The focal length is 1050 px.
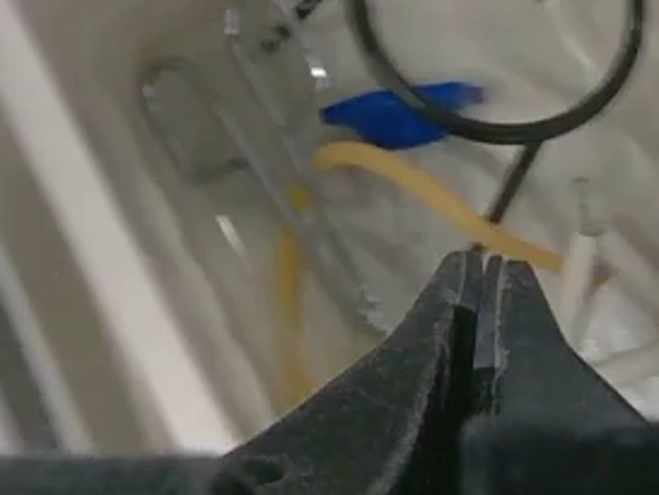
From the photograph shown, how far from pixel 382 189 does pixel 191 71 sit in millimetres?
81

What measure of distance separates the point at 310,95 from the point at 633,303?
14.3 cm

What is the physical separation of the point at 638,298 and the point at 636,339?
0.053 feet

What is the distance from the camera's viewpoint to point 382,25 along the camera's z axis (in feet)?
1.300

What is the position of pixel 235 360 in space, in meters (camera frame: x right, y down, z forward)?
(-0.030, 0.038, 0.380)

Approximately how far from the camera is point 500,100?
0.397 m

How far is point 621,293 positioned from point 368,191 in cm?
10.3

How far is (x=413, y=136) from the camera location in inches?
14.09

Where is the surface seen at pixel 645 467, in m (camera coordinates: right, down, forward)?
(0.010, 0.007, 0.034)

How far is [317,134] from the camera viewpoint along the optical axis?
0.392 m

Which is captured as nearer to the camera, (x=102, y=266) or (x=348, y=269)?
(x=102, y=266)

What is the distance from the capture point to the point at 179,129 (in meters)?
0.391

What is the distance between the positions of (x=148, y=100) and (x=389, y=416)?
316 mm

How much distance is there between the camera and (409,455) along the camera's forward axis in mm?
81

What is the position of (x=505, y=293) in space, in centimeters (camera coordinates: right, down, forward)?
(2.1, 0.6, 12.5)

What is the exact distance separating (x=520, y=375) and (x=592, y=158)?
1.026 feet

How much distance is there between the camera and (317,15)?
1.255 ft

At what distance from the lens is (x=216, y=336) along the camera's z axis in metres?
0.379

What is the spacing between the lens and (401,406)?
0.093 metres
